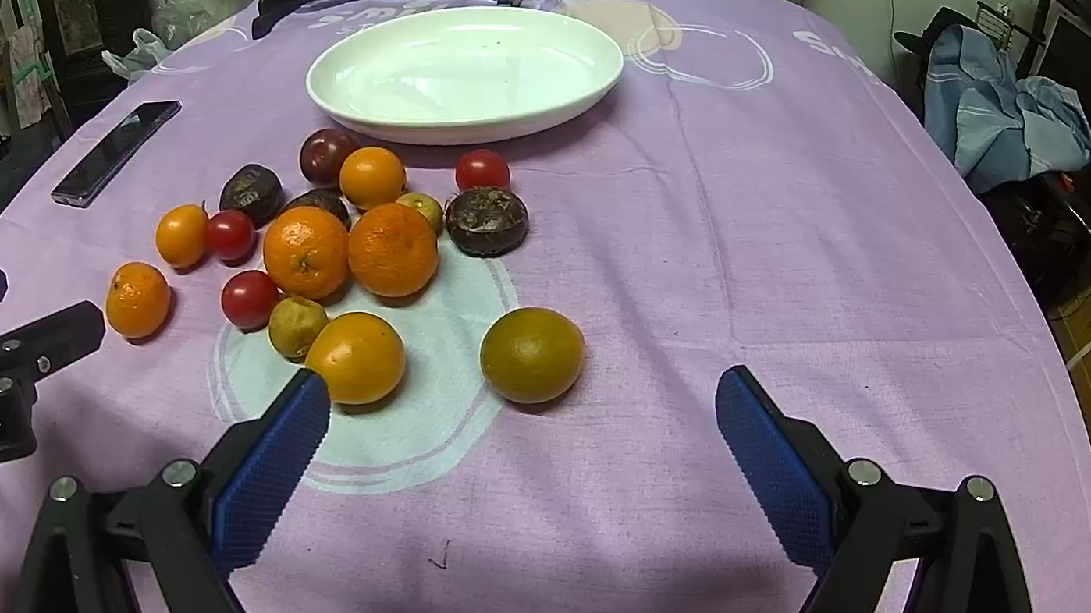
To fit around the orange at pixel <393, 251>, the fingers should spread 4.2 centimeters.
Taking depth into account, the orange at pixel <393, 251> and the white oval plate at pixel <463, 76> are 23.5 centimeters apart.
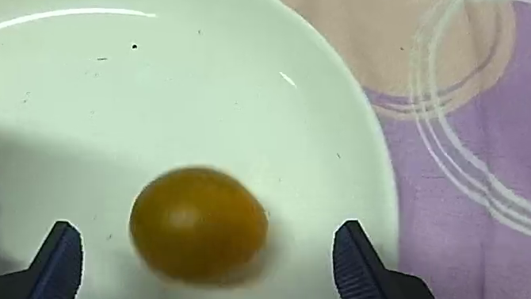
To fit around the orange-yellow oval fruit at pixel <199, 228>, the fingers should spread 3.9 centimeters.
